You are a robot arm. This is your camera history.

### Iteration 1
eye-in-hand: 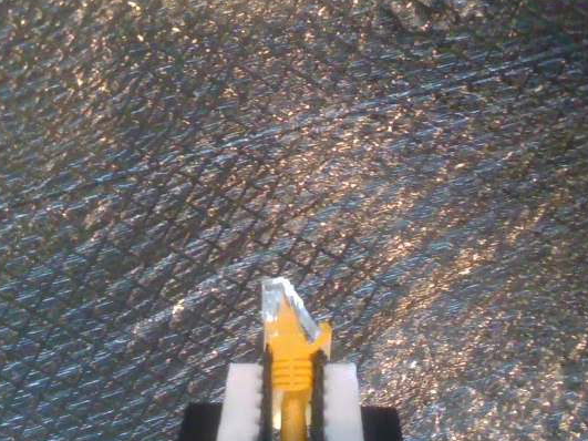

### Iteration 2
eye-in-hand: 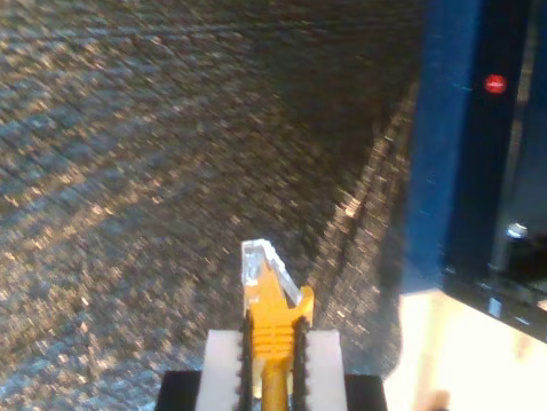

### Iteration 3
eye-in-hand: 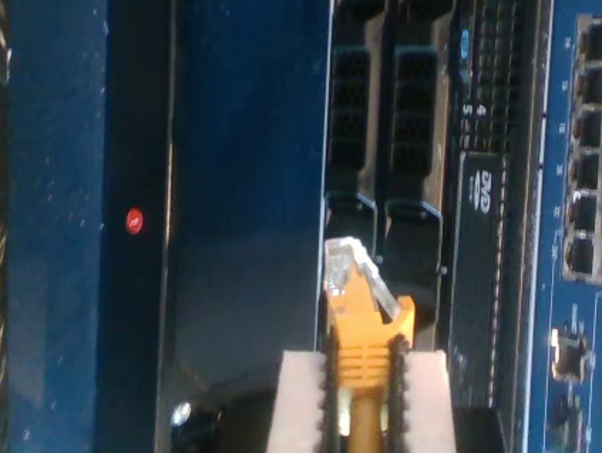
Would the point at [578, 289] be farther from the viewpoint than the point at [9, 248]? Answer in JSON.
{"result": false}
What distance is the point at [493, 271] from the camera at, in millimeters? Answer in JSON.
{"result_mm": 297}
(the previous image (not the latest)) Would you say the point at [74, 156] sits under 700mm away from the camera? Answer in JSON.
{"result": true}
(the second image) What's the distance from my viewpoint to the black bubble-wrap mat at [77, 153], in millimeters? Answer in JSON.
{"result_mm": 293}
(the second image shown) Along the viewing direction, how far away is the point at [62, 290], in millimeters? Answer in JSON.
{"result_mm": 303}
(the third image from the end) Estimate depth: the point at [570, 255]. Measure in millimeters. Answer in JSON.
{"result_mm": 268}
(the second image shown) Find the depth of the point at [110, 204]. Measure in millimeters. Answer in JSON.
{"result_mm": 305}
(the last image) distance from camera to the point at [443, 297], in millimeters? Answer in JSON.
{"result_mm": 306}
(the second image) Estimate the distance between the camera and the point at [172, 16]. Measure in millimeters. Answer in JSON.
{"result_mm": 299}
